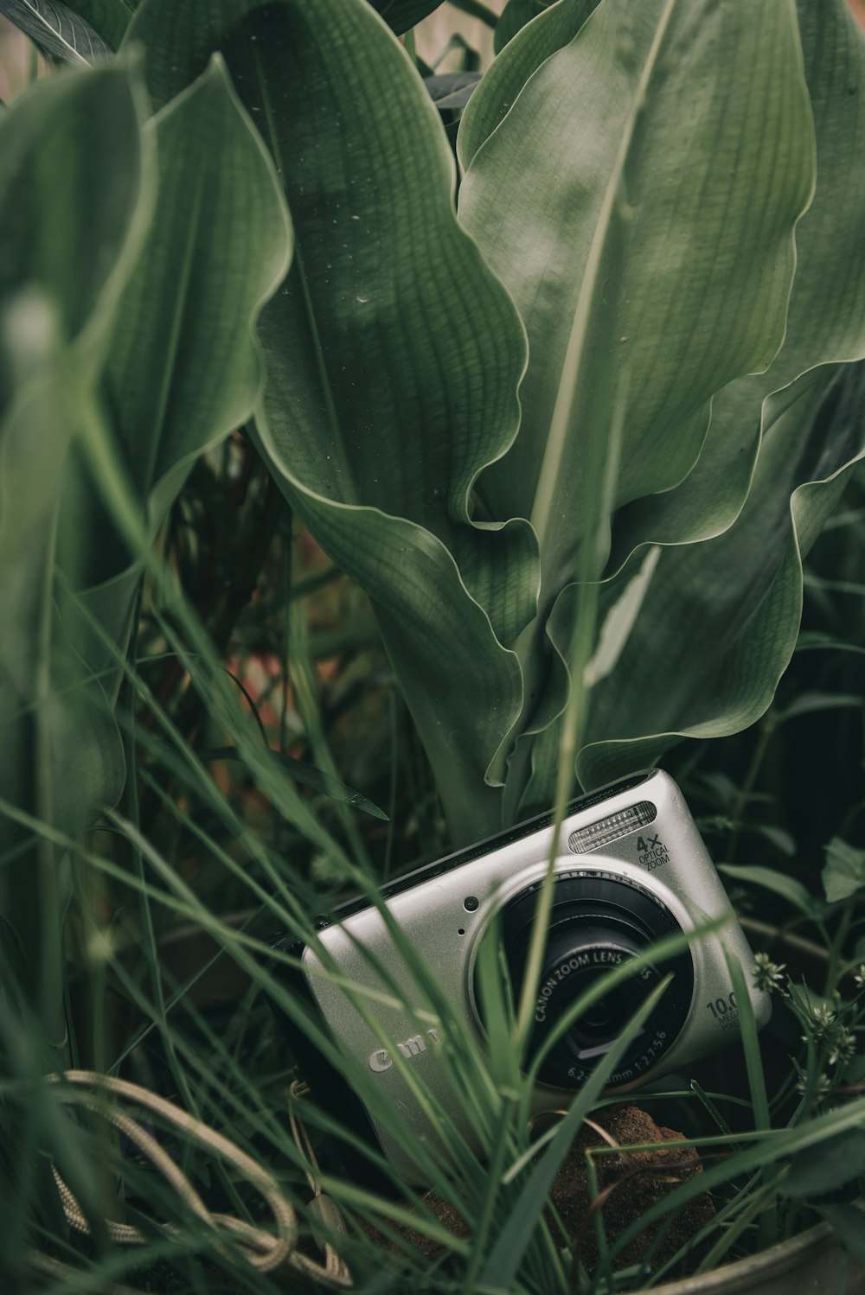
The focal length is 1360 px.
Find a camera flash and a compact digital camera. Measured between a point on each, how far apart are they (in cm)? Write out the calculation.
Camera flash: at (611, 827), depth ≈ 31.1 cm
Compact digital camera: at (586, 936), depth ≈ 29.3 cm
Offset across the image ≈ 2.2 cm
Depth offset = 31.1 - 29.3 = 1.8 cm
Total distance = √(offset across the image² + depth offset²) = √(2.2² + 1.8²) = 2.8 cm
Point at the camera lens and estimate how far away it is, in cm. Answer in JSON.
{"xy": [584, 964], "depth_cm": 28.9}
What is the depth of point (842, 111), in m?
0.300
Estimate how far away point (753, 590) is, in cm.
32.6
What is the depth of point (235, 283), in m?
0.235
